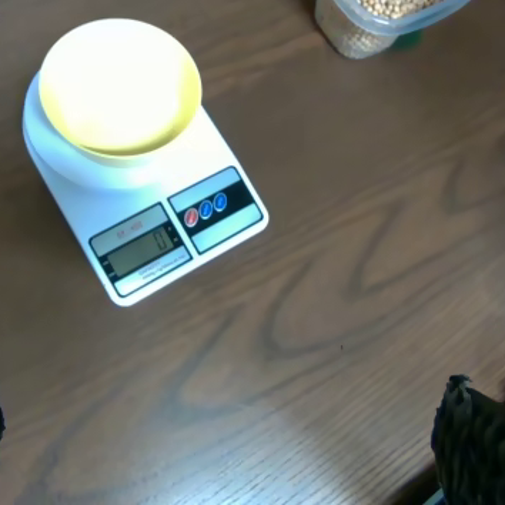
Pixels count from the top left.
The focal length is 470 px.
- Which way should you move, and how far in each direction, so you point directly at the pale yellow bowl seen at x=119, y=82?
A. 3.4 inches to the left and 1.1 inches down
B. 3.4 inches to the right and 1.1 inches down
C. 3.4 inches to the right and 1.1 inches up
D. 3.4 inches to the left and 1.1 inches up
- D
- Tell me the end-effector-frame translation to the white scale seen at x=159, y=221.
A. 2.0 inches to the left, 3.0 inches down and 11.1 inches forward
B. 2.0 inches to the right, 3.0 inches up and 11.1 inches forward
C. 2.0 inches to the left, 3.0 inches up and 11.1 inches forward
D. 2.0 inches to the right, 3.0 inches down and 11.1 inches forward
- A
